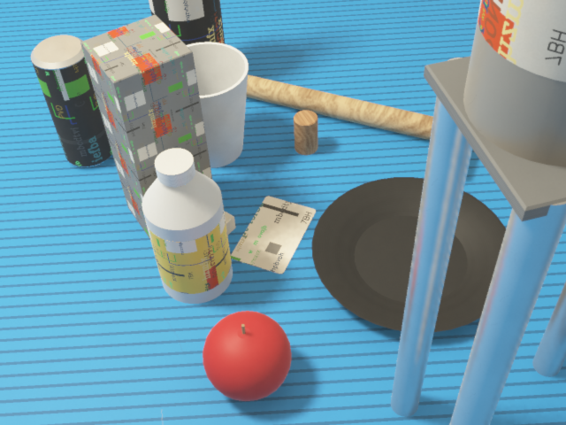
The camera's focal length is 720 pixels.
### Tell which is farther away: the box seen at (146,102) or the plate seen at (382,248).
plate

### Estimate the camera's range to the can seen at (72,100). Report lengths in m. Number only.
0.693

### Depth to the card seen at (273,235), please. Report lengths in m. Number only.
0.688

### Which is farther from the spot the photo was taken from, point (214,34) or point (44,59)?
point (214,34)

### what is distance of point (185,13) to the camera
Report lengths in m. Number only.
0.749

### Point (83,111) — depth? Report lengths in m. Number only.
0.706

